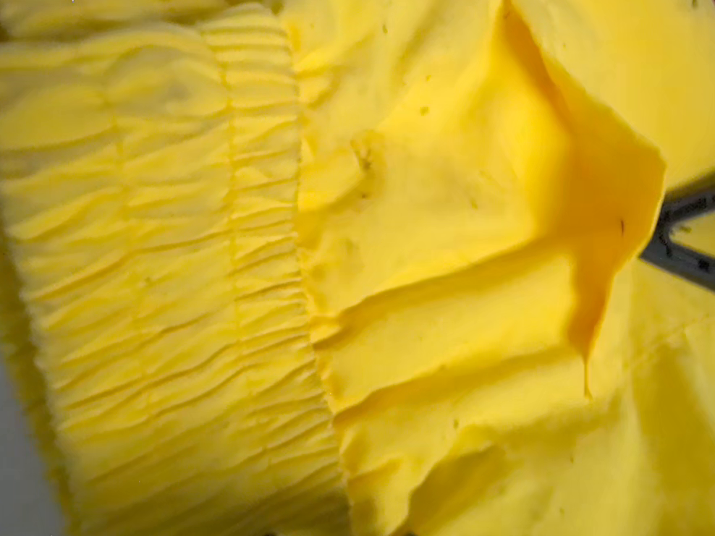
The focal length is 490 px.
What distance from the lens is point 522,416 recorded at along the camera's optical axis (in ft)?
0.432

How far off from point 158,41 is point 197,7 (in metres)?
0.021

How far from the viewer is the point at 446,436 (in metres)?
0.119

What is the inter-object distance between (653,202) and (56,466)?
164 millimetres

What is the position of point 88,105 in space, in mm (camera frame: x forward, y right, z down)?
(82, -46, -26)

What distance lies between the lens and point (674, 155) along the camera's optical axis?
19.7 centimetres

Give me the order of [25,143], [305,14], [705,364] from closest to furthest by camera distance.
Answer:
[25,143] → [305,14] → [705,364]

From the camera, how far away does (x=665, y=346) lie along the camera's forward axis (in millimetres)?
168

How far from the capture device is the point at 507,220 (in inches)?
5.44

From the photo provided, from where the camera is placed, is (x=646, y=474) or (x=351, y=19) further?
(x=646, y=474)

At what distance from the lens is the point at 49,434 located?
90mm

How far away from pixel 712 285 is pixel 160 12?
0.200 metres

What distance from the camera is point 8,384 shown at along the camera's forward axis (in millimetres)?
91

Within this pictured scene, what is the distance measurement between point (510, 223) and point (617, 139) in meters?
0.044

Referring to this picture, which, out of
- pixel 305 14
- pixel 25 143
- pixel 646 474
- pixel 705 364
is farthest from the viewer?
pixel 705 364

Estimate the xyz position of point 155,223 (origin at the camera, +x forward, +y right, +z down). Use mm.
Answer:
(88, -37, -8)

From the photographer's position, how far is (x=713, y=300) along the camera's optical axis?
18.8 centimetres

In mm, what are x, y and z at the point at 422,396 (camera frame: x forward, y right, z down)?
(118, 16, 29)

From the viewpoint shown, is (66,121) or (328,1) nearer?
(66,121)

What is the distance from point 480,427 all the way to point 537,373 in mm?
22

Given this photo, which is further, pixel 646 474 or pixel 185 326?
pixel 646 474

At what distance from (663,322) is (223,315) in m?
0.153

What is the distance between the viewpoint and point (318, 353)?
0.108 meters
